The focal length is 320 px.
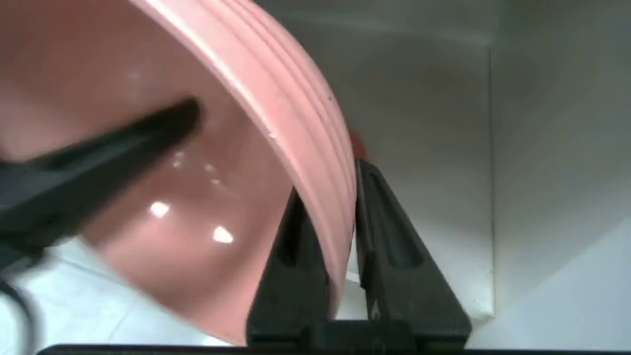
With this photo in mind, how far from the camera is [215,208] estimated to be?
0.170 metres

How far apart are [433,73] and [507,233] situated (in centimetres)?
35.6

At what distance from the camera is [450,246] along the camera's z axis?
341 millimetres

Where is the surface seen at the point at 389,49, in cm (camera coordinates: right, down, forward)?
(14.6, -24.6, 61.9)

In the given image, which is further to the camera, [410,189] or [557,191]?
[410,189]

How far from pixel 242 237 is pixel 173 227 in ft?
0.127

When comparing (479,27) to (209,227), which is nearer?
(209,227)

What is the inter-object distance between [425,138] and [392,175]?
0.295ft

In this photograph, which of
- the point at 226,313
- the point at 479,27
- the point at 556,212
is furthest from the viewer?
the point at 479,27

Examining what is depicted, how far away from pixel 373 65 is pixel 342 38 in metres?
0.103

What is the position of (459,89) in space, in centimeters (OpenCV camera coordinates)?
(24.2, -14.6, 53.2)

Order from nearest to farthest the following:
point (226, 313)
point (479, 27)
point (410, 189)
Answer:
point (226, 313) → point (410, 189) → point (479, 27)

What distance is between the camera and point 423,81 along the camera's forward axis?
0.549m

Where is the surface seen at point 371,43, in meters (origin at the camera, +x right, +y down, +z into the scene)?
(0.112, -0.261, 0.627)

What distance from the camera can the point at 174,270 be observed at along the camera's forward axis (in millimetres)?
163

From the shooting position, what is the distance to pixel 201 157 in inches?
6.60

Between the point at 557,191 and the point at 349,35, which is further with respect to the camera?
the point at 349,35

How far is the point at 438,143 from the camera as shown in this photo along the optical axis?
450mm

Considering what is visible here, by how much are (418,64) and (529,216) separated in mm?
406

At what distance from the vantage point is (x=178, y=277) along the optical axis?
0.532 feet

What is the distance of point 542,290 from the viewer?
20.9 cm

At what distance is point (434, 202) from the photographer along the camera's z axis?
38.1cm

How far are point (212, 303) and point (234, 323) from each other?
0.015 metres
